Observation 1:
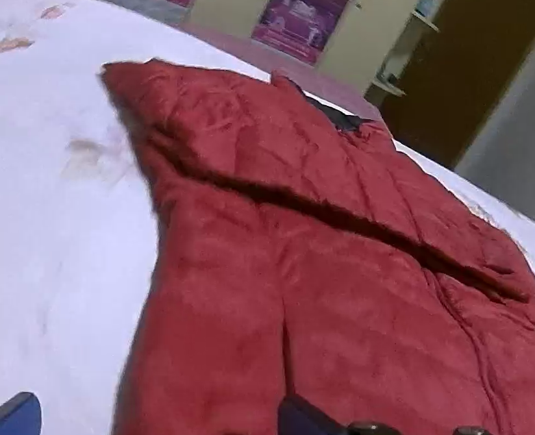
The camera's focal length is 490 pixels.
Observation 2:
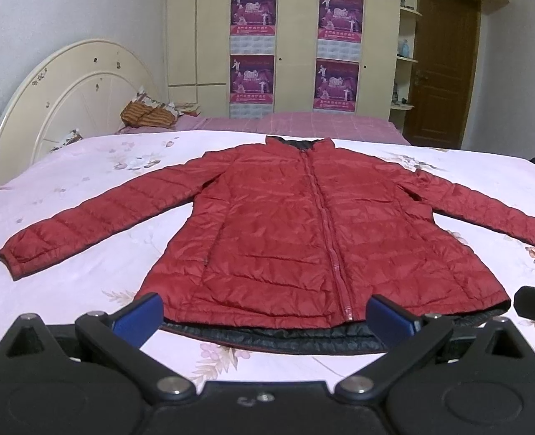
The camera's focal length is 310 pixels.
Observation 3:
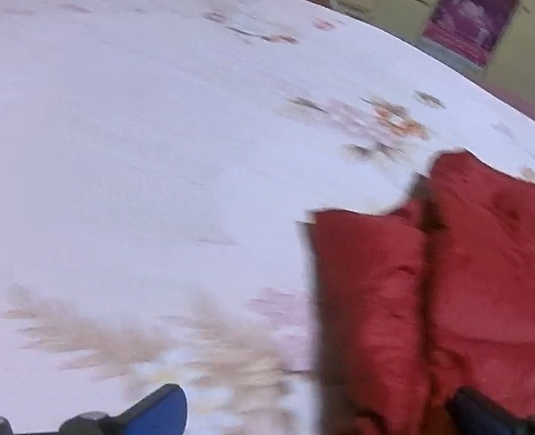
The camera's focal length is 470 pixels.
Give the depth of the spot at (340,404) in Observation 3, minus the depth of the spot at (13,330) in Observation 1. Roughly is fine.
29 mm.
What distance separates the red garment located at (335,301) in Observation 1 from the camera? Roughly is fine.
264 mm.
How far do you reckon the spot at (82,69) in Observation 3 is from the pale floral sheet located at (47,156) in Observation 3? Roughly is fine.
127 mm.
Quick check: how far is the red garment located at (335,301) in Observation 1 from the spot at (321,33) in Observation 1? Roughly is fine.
2384 mm.
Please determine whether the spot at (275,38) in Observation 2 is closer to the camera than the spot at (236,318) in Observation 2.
No.
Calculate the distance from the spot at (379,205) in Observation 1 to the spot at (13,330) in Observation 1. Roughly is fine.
276 mm.
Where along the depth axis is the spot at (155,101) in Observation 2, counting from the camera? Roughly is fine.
1819 mm.
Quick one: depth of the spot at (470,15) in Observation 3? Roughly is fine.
2117 mm.
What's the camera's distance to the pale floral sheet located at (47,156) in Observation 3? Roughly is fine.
253 mm.
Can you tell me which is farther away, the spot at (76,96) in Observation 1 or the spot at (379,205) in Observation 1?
The spot at (379,205) in Observation 1.
